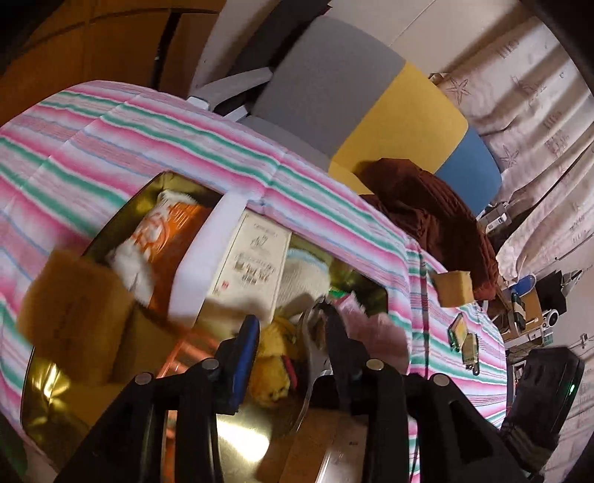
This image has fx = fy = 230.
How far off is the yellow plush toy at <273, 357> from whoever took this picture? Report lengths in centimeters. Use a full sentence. The depth at the yellow plush toy at <273, 357> is 15.5 cm.
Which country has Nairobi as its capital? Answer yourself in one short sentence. Nairobi is the capital of Kenya.
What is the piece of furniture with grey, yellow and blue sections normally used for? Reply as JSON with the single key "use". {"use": "sitting on"}
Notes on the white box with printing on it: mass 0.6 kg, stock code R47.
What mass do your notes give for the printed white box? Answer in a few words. 0.6 kg
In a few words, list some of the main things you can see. Shiny metal tray with assorted items, striped cloth, chair, brown cloth, curtains
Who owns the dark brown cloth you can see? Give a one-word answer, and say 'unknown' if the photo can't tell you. Unknown
